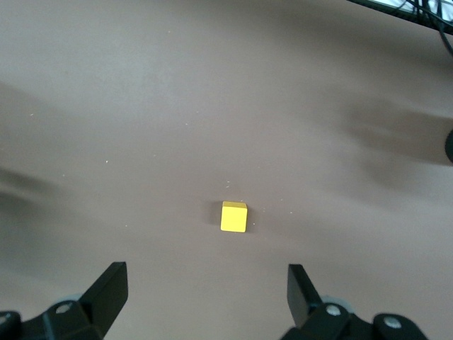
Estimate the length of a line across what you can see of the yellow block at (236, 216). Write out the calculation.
Actual span ~ 4.9 cm
Endpoints: (221, 215), (246, 217)
Span in the image = sqrt((246 - 221)**2 + (217 - 215)**2) = 25 px
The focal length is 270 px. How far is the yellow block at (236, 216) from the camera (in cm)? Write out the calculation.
Depth = focal length * actual span / span in the image = 270 * 4.9 / 25 = 52.9 cm
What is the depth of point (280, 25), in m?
0.548
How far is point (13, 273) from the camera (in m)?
0.626
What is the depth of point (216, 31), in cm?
55.3
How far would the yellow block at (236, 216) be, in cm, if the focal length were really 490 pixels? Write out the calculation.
Depth = focal length * actual span / span in the image = 490 * 4.9 / 25 = 96.0 cm
